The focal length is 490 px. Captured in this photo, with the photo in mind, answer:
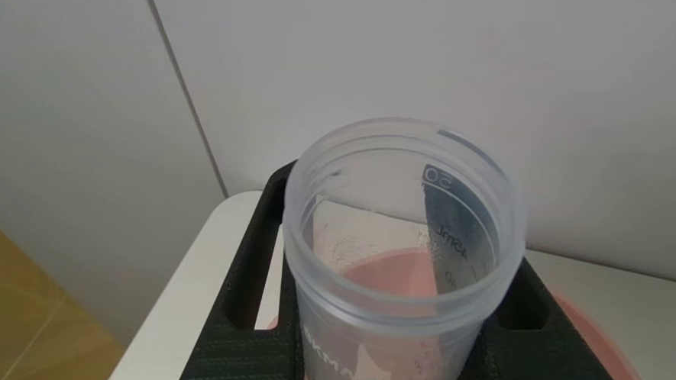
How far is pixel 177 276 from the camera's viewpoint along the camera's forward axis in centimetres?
32.5

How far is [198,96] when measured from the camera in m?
0.296

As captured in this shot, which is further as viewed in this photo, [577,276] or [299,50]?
[577,276]

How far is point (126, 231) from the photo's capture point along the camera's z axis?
1.643 ft

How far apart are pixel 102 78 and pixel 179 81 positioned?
61 mm

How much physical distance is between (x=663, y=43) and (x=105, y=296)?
29.85 inches

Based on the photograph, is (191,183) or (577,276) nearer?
(577,276)

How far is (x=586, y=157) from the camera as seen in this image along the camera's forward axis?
0.239 m

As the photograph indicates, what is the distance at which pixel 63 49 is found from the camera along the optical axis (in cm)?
30.2

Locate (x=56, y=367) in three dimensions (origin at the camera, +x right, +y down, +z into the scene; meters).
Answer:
(-0.641, 0.405, 1.093)

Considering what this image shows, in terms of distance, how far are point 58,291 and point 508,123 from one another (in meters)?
1.302

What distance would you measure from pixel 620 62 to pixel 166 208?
0.356m

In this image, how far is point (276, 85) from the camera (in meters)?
0.269

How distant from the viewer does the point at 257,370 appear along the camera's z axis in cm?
7.1

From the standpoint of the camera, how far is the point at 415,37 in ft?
0.718

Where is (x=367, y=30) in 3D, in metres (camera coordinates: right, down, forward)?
(0.013, -0.072, 0.224)

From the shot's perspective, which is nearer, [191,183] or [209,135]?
[209,135]

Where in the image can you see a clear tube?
(402, 244)
